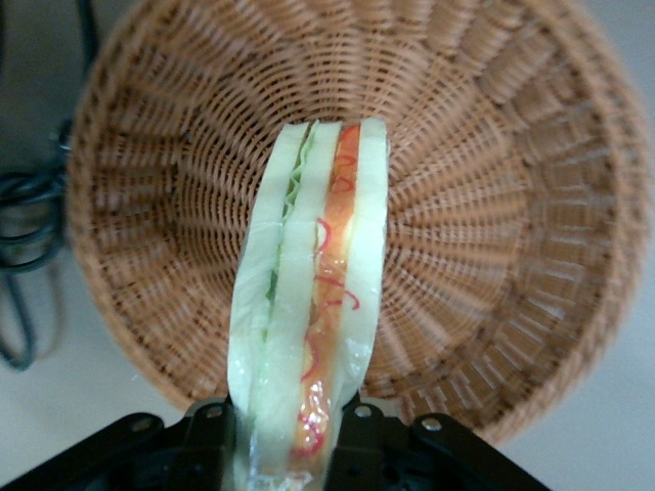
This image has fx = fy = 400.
What's the depth to the point at [18, 199]? Tell me briefly. -> 10 in.
What's the depth to the point at [573, 90]? Tell me briefly. -> 7 in.
What's the depth to the point at [522, 242]? Tell me briefly. -> 9 in.
What's the depth to the point at [398, 438]? Tell me briefly. -> 4 in.
What's the depth to the point at [220, 31]? Tell me briefly. -> 8 in.
What's the depth to the point at [486, 320]? Tell me briefly. -> 10 in.
Estimate the real-world distance between the point at [18, 199] and the point at [522, 242]. Tell me briefly. -> Estimated: 13 in.
Estimate the distance from the camera to the point at [194, 455]. Answer in a sentence. -> It's 4 in away.
